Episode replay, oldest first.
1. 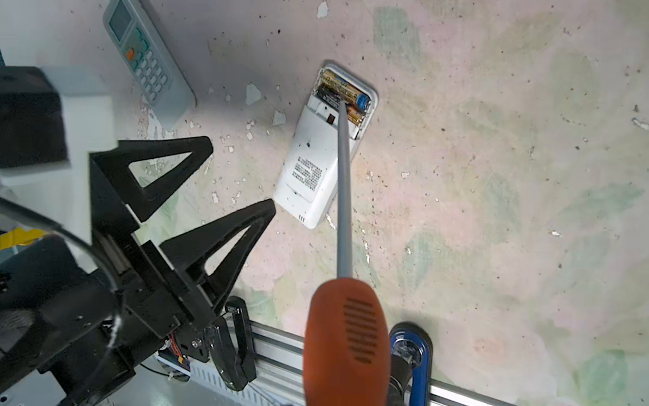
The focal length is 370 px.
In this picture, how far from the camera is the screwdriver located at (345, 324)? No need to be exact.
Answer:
Estimated at 3in.
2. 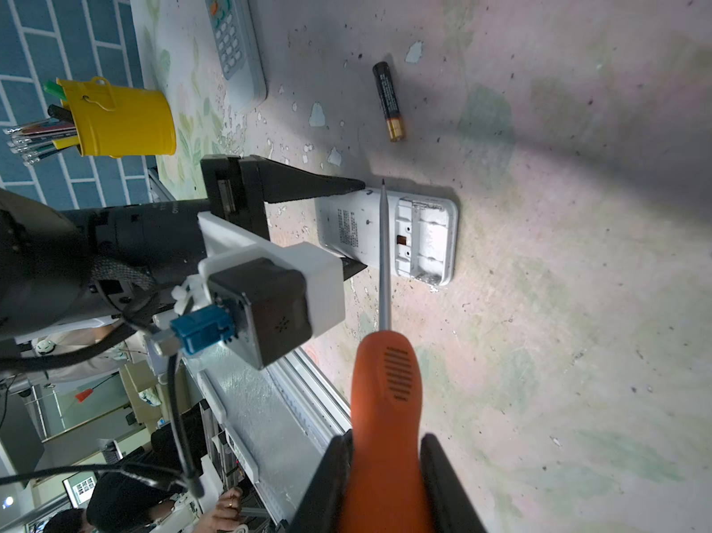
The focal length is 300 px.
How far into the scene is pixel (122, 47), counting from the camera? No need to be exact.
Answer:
That's 23in.
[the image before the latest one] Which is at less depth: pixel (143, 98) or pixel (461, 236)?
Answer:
It's pixel (461, 236).
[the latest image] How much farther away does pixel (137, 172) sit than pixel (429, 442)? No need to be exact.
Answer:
24in farther.
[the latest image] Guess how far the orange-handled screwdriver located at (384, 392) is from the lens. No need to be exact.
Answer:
Roughly 3in from the viewpoint.
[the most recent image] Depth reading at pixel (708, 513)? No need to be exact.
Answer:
It's roughly 5in from the lens.
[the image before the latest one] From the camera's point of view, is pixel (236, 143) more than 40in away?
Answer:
No.
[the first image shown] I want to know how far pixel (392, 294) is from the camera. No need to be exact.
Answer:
13in, roughly.
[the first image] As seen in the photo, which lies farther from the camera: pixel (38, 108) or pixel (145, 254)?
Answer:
It would be pixel (145, 254).
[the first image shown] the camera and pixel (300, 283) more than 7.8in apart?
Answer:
Yes.
